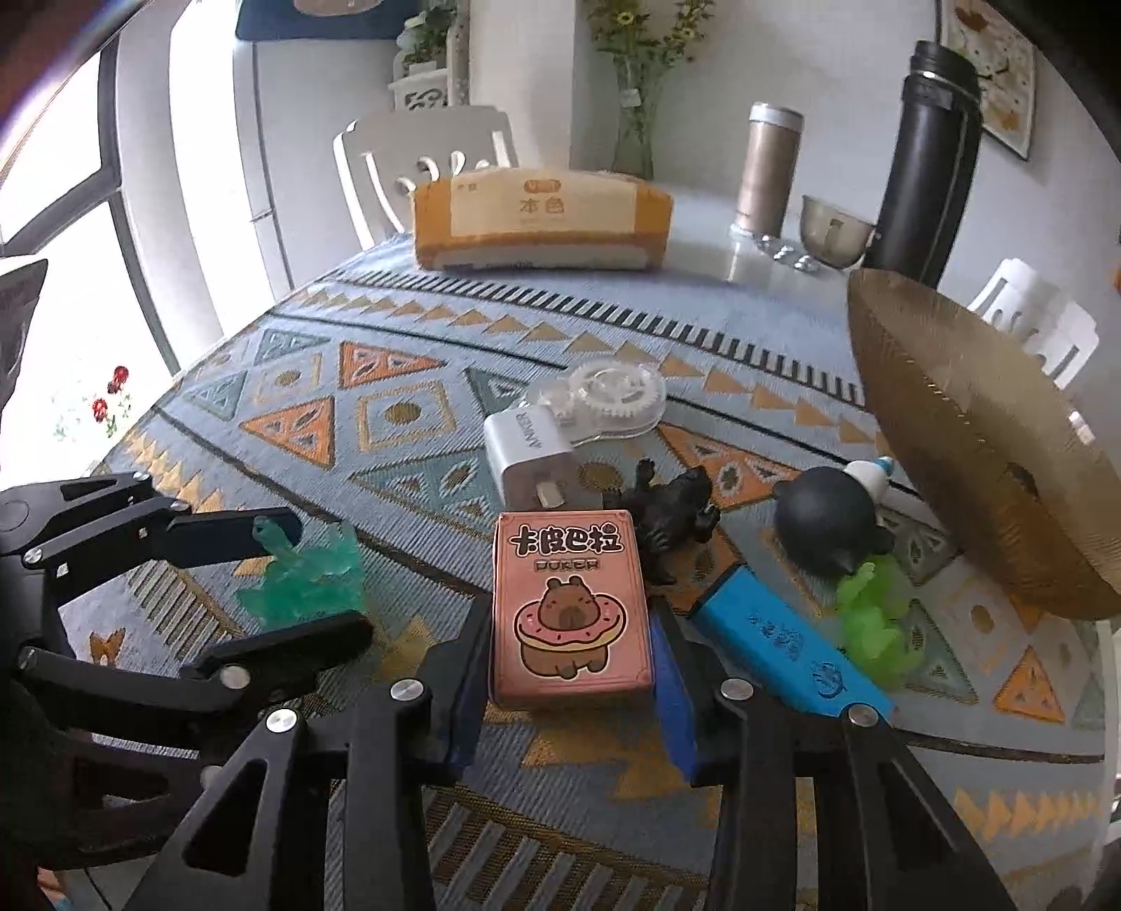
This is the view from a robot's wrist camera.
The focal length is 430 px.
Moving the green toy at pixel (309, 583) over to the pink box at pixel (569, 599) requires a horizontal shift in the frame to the right.
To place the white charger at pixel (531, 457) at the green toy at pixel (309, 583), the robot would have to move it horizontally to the left in the image.
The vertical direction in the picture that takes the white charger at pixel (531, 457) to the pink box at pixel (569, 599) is down.
